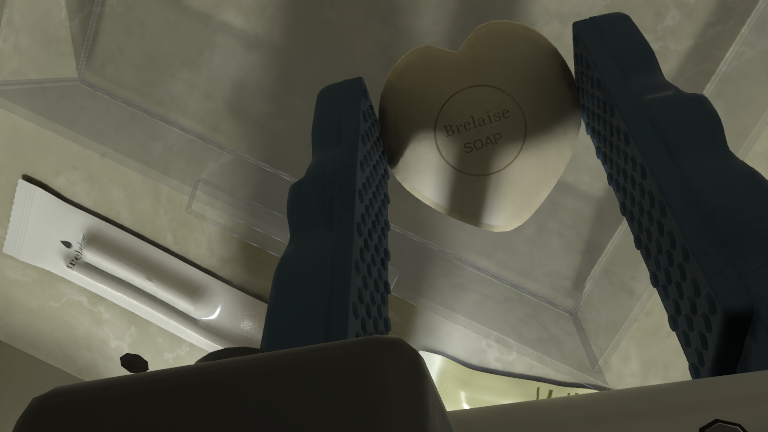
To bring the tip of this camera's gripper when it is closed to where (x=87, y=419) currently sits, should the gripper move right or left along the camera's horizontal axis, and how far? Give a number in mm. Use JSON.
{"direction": "left", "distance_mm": 19}

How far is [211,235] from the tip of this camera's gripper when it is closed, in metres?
0.173

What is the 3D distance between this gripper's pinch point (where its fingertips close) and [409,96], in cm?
1.0

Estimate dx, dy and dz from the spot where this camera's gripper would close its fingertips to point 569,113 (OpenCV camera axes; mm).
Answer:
(42, 2, -11)

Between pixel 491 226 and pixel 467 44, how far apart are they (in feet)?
0.139

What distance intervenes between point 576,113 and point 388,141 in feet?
0.140

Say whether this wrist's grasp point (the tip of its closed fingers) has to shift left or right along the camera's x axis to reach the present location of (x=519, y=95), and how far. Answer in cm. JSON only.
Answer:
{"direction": "right", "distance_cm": 3.1}

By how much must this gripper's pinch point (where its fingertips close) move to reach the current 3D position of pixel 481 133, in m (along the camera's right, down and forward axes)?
(0.024, 0.006, -0.007)

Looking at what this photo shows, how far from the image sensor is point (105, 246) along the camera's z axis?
28.0cm

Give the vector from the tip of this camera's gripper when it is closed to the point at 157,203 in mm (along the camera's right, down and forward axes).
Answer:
(-112, 19, 145)

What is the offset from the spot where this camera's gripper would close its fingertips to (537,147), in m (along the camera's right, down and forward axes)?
(0.036, 0.009, -0.008)

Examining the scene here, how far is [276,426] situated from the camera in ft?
0.113

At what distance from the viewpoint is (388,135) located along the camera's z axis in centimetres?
13.1

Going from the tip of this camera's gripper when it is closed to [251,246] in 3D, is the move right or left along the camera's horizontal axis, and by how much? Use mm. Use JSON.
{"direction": "left", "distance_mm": 65}

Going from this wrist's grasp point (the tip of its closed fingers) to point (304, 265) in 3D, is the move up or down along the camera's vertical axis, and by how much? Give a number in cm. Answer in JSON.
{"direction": "down", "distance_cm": 3.3}

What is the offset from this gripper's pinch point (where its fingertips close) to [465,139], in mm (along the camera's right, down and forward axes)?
(20, 7, -6)

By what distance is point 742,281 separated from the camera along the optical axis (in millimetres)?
67

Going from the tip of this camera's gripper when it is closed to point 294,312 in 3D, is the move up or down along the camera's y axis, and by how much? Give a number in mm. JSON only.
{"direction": "down", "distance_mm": 39}

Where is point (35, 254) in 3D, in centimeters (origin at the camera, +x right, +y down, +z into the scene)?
(-18.5, 2.0, 29.5)

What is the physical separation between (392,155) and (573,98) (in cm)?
4.2
